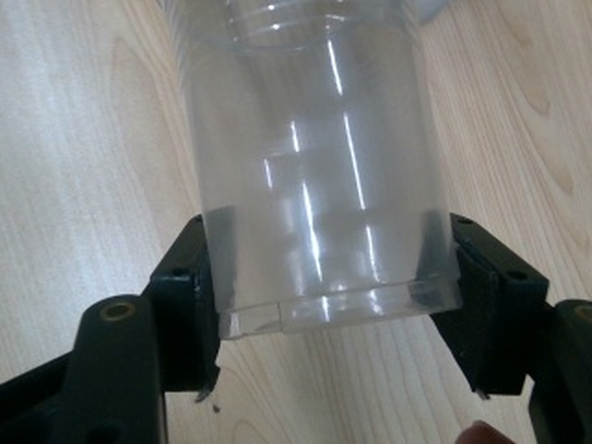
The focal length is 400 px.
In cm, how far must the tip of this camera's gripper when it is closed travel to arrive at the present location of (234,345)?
11.6

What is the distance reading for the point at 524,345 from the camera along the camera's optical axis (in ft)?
0.249

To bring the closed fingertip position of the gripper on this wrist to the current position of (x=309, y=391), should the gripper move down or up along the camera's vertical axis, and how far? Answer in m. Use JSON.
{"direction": "down", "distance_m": 0.082}

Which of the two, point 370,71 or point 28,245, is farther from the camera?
point 28,245

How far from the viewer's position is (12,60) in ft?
0.624

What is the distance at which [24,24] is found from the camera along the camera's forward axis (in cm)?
19.1

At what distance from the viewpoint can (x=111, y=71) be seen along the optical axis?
198 millimetres

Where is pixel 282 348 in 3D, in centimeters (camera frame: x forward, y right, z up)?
(21.1, -0.7, -6.7)

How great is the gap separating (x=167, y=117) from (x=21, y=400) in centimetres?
16.4

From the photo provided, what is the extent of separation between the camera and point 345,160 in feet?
0.251

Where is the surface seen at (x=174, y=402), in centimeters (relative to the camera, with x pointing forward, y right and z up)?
(20.1, -6.1, -9.2)

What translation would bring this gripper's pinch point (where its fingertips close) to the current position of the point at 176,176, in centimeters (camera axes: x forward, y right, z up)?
(9.1, -6.7, 3.2)

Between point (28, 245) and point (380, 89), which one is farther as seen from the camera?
point (28, 245)

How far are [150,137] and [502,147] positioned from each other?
19.6cm

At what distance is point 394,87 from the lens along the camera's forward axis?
0.264 ft

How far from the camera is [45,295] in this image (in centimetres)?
19.2

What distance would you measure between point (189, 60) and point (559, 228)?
0.241m

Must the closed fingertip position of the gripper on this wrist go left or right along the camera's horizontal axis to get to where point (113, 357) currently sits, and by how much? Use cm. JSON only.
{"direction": "left", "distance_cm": 3.3}

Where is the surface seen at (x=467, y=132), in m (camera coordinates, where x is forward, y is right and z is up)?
(0.231, 0.098, 0.051)

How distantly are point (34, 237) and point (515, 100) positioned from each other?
27.1 cm

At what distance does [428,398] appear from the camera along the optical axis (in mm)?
225

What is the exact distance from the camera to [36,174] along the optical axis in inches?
7.54

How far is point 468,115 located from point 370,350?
0.144m

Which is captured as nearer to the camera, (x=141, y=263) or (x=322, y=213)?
(x=322, y=213)

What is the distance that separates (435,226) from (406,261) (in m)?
0.011
